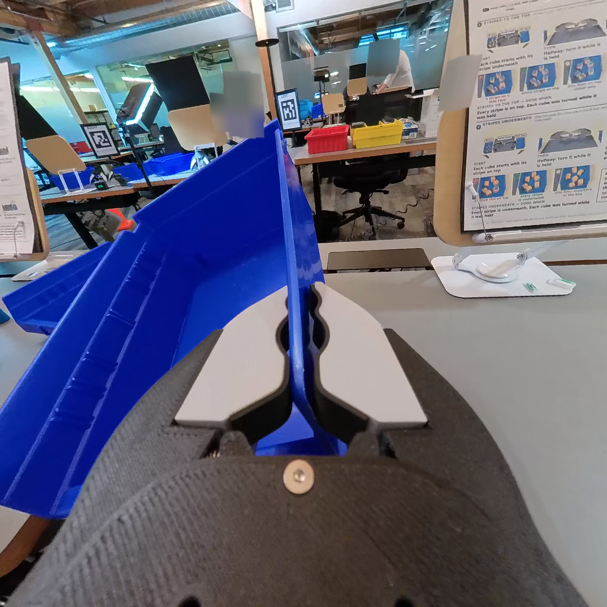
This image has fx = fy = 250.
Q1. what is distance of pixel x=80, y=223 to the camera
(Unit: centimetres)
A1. 254 centimeters

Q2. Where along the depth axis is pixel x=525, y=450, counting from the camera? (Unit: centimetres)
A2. 30 centimeters

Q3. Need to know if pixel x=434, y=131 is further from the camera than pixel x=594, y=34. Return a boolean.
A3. true

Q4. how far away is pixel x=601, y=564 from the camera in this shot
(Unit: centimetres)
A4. 22 centimeters

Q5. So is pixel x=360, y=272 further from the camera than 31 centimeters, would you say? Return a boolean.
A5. true

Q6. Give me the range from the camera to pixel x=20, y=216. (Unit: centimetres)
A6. 65 centimeters

